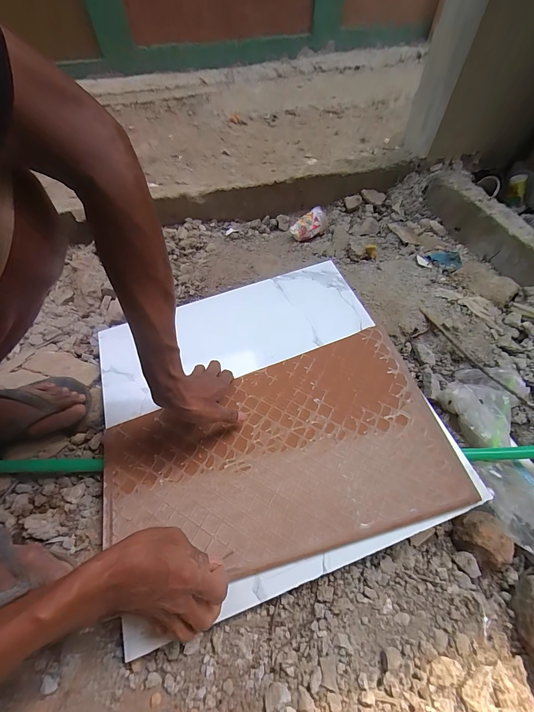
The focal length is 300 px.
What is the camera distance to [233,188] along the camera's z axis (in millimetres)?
789

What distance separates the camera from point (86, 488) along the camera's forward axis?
47.0cm

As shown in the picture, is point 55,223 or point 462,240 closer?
point 55,223

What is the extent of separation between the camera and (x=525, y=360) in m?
0.604

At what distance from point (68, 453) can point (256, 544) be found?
1.125 ft

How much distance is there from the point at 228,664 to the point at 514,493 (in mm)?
436

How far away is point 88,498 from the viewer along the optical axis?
46.1 cm

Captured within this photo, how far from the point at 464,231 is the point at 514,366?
1.321 feet

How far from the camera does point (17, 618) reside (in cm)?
24.9

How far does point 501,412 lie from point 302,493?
378 millimetres

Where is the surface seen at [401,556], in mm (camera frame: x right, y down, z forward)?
(193, 288, 436)

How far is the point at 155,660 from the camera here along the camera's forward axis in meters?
0.363

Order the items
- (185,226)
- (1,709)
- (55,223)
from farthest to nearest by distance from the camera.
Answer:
1. (185,226)
2. (1,709)
3. (55,223)

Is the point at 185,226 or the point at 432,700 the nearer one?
the point at 432,700

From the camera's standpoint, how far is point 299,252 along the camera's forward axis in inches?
31.59

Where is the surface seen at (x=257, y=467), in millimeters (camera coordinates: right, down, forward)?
(-13, 161, 435)

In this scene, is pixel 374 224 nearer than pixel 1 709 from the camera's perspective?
No

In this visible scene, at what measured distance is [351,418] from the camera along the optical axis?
0.463 m

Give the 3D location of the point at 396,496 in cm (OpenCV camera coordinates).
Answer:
(17.3, 18.7, 40.4)

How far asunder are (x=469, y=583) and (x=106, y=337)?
0.717m

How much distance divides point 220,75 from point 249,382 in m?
2.034

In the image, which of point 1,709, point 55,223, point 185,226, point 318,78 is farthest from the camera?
point 318,78

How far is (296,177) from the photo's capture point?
2.655 feet
